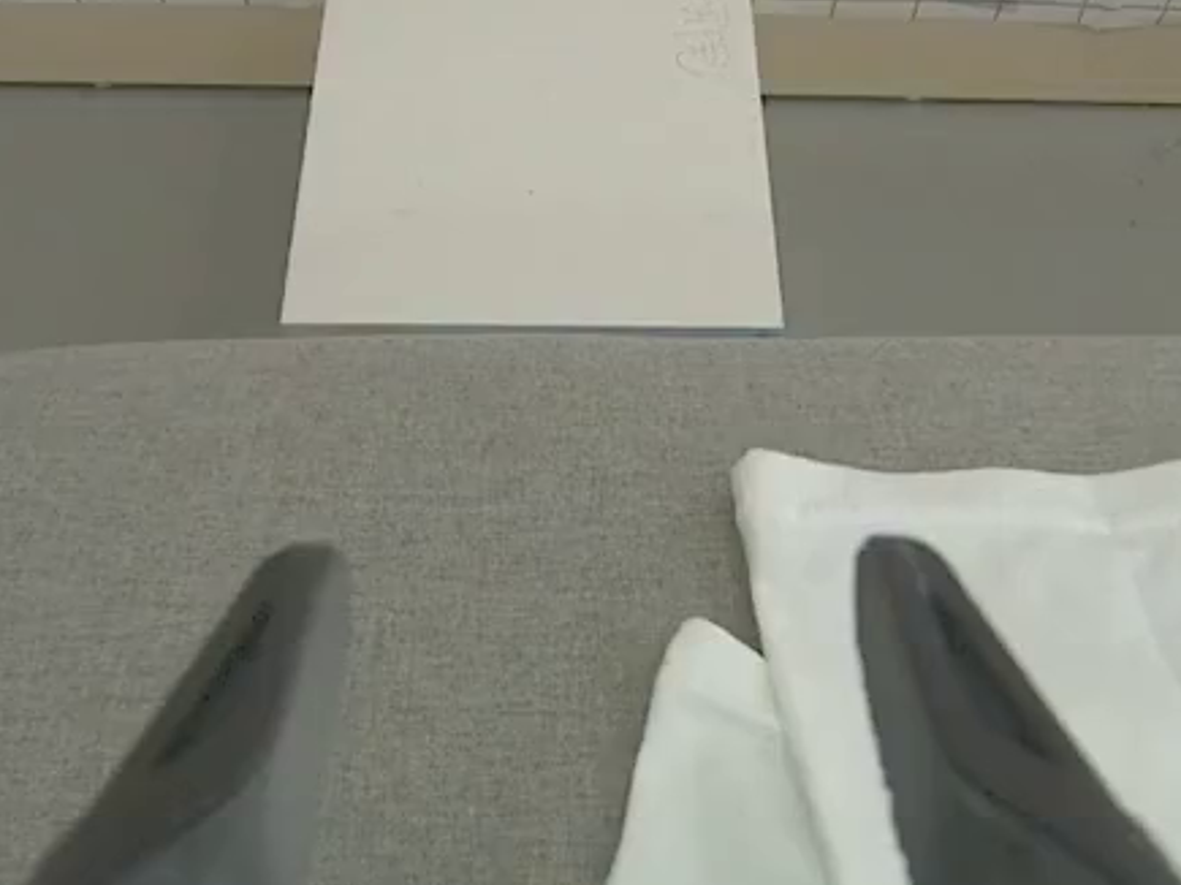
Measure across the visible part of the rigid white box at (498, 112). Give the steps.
Actual size ≈ 21.9 cm
Edges: (309, 111), (760, 115)
Apparent size = √((760 − 309)² + (115 − 111)²) = 451 px
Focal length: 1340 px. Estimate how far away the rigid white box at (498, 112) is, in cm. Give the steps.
Depth = focal length × actual size ÷ apparent size = 1340 × 21.9 ÷ 451 = 65.1 cm
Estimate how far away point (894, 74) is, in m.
0.832
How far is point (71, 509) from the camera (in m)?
0.296
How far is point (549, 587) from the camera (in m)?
0.280
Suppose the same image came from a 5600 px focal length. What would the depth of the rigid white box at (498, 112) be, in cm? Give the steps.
Depth = focal length × actual size ÷ apparent size = 5600 × 21.9 ÷ 451 = 271.9 cm
